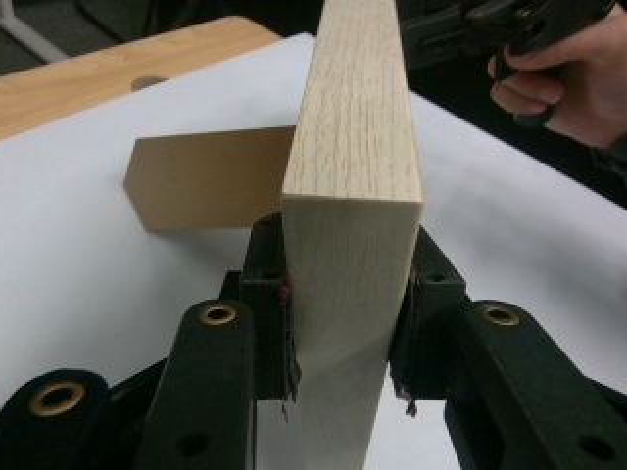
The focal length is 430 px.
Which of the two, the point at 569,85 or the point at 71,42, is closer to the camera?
the point at 569,85

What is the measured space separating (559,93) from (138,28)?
5.889ft

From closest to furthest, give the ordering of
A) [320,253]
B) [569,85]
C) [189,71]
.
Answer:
[320,253] → [569,85] → [189,71]

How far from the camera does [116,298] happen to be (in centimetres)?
24.3

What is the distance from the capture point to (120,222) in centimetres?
28.0

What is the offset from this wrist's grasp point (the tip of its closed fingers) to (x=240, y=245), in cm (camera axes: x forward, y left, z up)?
(18.5, 5.7, 0.0)

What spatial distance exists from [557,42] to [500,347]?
9.75 inches

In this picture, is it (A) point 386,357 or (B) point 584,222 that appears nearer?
(A) point 386,357

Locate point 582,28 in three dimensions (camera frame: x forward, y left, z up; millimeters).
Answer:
(244, -151, 116)

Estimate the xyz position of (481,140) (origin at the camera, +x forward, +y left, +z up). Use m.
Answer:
(0.528, -0.204, 0.116)

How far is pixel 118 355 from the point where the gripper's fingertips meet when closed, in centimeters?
16.3

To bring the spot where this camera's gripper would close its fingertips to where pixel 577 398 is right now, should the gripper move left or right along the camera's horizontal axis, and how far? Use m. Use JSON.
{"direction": "right", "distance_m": 0.029}

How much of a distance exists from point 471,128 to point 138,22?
1649 mm

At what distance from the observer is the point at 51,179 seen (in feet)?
0.940

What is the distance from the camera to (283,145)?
0.790 ft

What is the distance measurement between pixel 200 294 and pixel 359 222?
0.213 meters

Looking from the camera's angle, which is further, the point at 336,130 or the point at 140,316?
the point at 140,316

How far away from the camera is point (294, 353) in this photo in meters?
0.086

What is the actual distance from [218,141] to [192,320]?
20.4 centimetres

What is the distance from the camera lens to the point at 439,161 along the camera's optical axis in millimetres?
461

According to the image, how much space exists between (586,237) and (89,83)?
0.522 metres

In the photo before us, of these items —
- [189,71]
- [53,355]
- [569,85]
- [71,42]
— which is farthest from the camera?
[71,42]

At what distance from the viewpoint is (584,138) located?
1.018 feet

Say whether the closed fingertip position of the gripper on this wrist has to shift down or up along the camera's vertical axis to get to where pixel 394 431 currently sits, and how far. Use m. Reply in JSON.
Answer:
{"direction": "down", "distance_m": 0.104}

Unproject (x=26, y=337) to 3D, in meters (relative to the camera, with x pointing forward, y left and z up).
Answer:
(0.213, 0.149, -0.053)

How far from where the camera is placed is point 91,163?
30.7 centimetres

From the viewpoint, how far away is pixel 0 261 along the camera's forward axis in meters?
0.235
